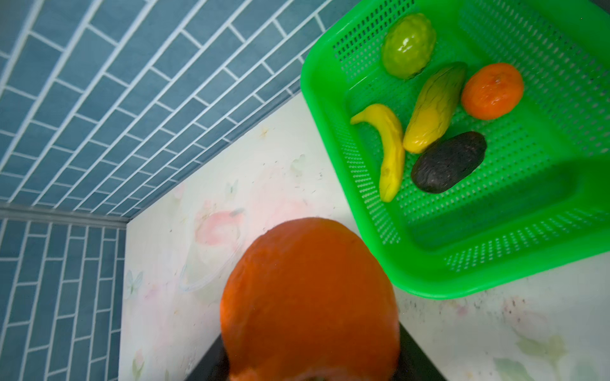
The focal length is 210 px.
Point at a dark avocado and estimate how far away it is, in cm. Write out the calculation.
Position in the image: (452, 157)
Endpoints: (436, 142), (462, 178)
Size in the image = sqrt((462 - 436)**2 + (178 - 142)**2) = 44 px
Real size ~ 5.2 cm
Distance from the camera = focal length * real size / size in the image = 210 * 5.2 / 44 = 24.8 cm
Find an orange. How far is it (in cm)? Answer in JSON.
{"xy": [492, 93], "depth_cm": 25.8}
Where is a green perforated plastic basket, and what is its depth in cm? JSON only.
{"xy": [522, 218], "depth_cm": 25.5}
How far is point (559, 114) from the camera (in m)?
0.24
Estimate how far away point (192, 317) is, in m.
0.51
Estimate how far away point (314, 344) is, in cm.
6.2
